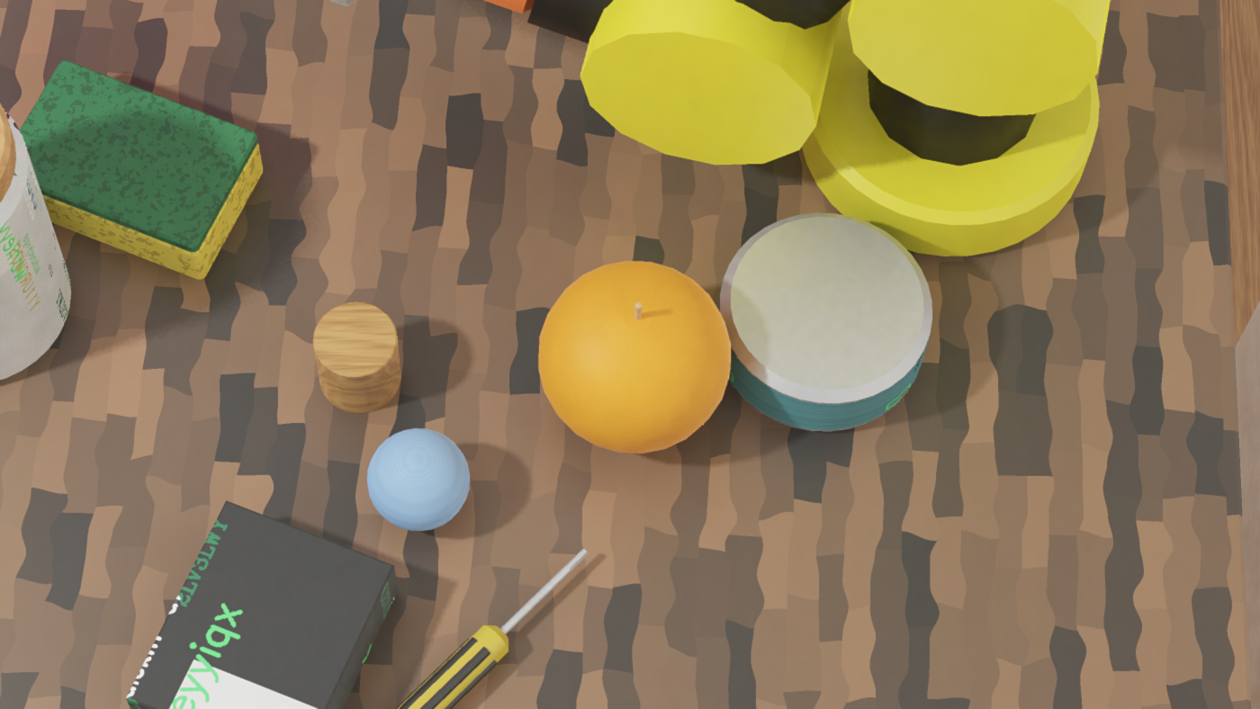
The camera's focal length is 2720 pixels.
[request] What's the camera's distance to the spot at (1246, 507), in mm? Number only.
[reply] 1655
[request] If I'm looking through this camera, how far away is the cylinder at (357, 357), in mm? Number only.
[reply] 1063
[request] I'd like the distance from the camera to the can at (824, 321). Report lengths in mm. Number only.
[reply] 1076
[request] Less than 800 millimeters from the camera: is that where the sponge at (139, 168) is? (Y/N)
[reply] N
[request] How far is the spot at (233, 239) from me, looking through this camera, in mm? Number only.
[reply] 1123
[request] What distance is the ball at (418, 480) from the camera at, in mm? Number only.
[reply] 1038
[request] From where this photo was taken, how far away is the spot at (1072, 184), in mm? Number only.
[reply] 1123
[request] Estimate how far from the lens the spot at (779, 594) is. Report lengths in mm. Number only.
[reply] 1063
